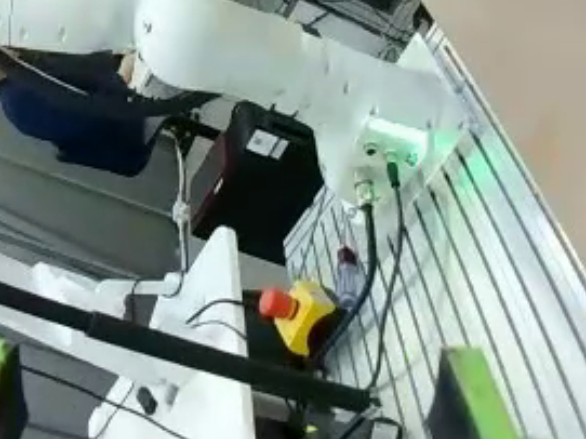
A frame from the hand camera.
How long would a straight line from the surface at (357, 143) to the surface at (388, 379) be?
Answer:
It comes to 30.0 centimeters.
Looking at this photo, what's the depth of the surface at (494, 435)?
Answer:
About 11.3 centimeters.
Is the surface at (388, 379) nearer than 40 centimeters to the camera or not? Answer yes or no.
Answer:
No.
